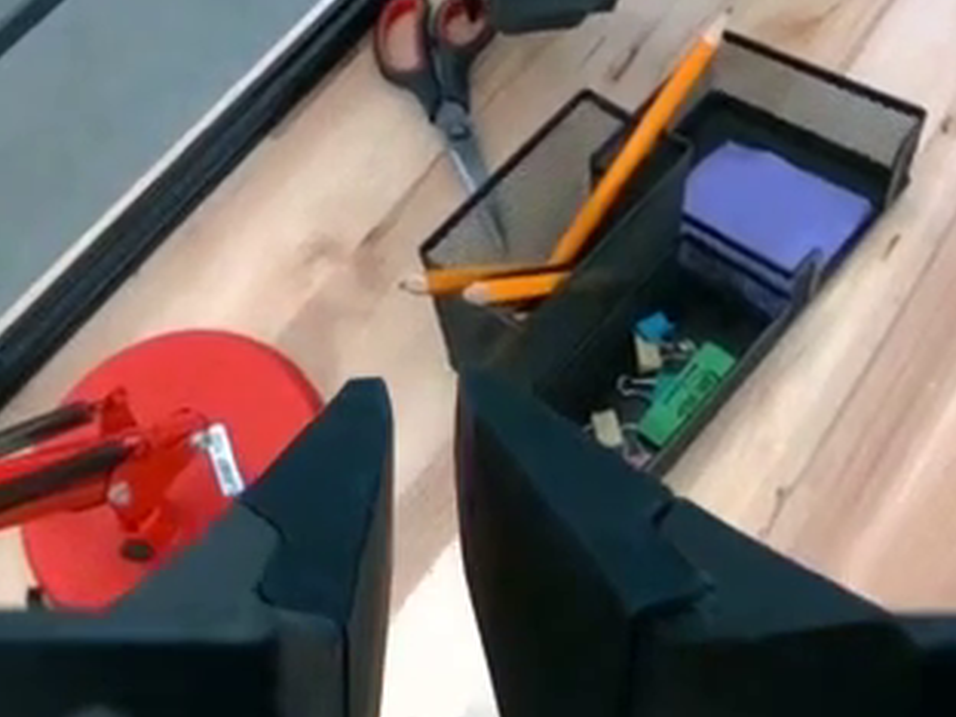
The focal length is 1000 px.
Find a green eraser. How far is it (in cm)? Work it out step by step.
Pixel: (687, 390)
Endpoints: (645, 437), (723, 350)
Span in the image = √((723 - 645)² + (437 - 350)²) = 117 px
Actual span ≈ 4.9 cm
Distance = focal length · actual span / span in the image = 1000 · 4.9 / 117 = 41.9 cm
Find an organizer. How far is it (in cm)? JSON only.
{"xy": [770, 102], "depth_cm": 48.2}
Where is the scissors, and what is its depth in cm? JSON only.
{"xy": [430, 59], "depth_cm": 56.7}
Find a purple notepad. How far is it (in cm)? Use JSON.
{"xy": [776, 209], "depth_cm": 45.8}
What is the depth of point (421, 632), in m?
0.399
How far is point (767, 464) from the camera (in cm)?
40.6
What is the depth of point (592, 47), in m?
0.556
